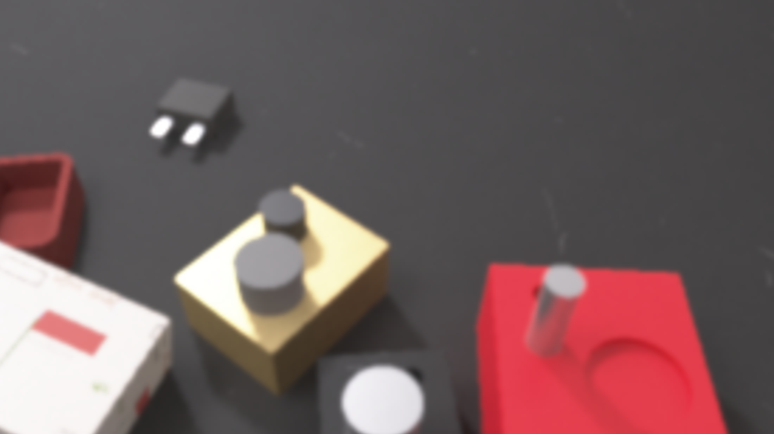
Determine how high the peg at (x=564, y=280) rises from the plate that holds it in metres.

0.041

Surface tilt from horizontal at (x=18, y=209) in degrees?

1

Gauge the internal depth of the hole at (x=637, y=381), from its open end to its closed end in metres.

0.005

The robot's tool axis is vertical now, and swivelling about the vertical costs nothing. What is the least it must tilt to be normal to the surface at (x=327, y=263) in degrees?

0

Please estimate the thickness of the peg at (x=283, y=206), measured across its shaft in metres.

0.023

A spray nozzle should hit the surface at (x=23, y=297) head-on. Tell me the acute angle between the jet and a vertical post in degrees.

13

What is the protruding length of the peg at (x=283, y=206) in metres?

0.016

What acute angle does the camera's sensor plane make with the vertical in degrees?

46

